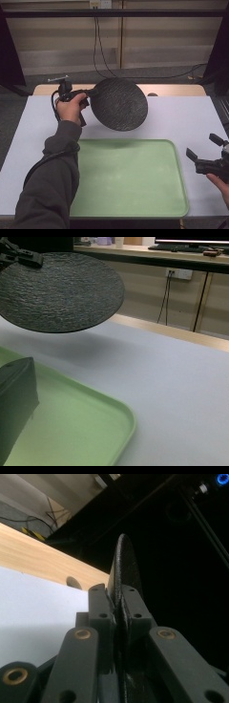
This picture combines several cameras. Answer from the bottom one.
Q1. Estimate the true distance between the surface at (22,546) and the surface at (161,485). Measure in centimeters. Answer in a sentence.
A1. The distance separating the surface at (22,546) and the surface at (161,485) is roughly 117.4 centimeters.

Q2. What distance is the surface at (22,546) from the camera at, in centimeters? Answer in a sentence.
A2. From the viewpoint of this photo, the surface at (22,546) is 33.2 centimeters away.

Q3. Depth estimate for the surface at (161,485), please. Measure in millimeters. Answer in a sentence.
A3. The z-distance from the camera to the surface at (161,485) is 1275 millimeters.

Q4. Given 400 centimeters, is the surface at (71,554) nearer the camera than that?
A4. yep

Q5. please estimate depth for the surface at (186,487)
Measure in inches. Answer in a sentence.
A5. From the viewpoint of this photo, the surface at (186,487) is 51.2 inches away.

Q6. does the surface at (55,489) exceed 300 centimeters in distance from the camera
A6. nope

